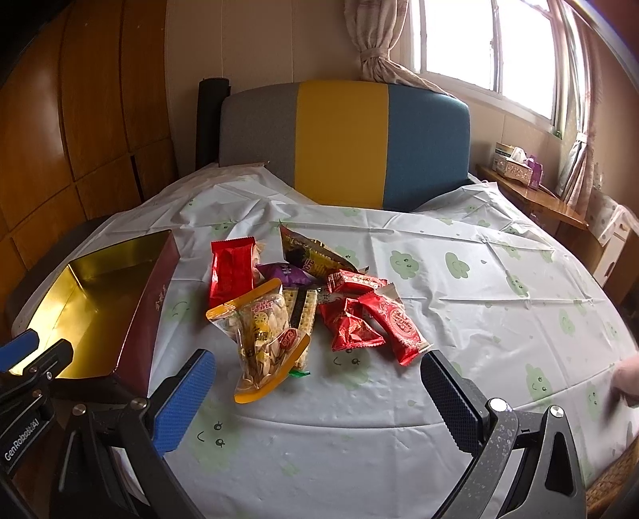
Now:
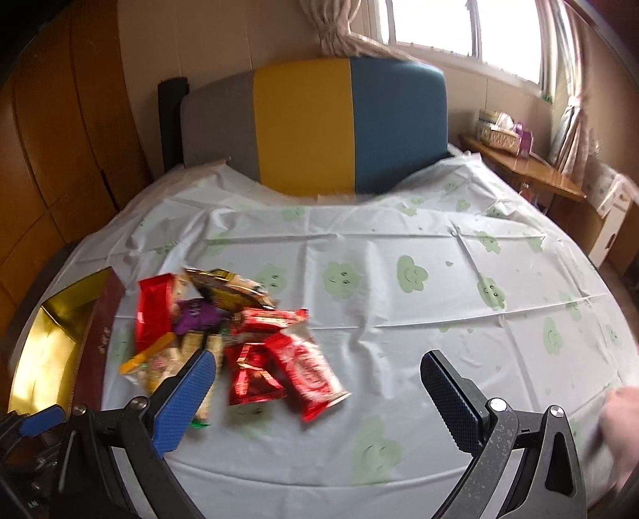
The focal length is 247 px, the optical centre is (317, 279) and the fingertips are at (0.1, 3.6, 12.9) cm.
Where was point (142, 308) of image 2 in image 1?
[216, 267]
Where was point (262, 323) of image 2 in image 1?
[358, 283]
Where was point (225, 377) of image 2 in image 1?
[318, 332]
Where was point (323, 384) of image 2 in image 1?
[414, 334]
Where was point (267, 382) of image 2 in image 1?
[368, 330]
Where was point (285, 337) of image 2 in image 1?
[378, 296]
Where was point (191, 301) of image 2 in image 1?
[274, 264]
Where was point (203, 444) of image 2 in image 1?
[300, 396]
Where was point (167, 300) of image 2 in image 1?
[250, 260]
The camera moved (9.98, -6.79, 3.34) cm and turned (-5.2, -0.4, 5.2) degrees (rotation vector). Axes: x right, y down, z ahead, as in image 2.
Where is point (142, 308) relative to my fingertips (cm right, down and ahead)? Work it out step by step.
In image 1: (216, 267)
Lens distortion: too large to triangulate
Depth by eye ~ 25.5 cm
Right of the camera ~ -22.4 cm
Down from the camera ~ 3.8 cm
From the fingertips = (right, down, depth) - fingertips = (-22.4, 3.8, 25.5) - (0.1, 3.6, 12.9) = (-22.5, 0.2, 12.6) cm
Is that point where the fingertips would close? no
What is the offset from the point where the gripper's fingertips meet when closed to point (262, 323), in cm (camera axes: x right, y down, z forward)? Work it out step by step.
In image 1: (358, 283)
Lens distortion: small
With the camera's turn undone = (358, 283) rotated by (5.2, 0.4, -5.2) degrees = (359, 257)
Shift in x = 359 - 262 = 97 px
Pixels from centre = 359 - 317 = 42 px
Depth = (focal length * move right - pixels from centre * move ahead) / shift = (247 * 9.98 - 42 * 3.34) / 97 = (2465.06 - 140.28) / 97 = 2324.78 / 97 = 24.0 cm
Right of the camera = (x - centre x) * depth / focal length = (262 - 317) * 24.0 / 247 = -5.3 cm
Down from the camera = (y - centre y) * depth / focal length = (323 - 279) * 24.0 / 247 = 4.3 cm
From the fingertips = (right, down, depth) - fingertips = (-5.3, 4.3, 24.0) - (0.1, 3.6, 12.9) = (-5.4, 0.7, 11.1) cm
Is that point where the fingertips would close? no
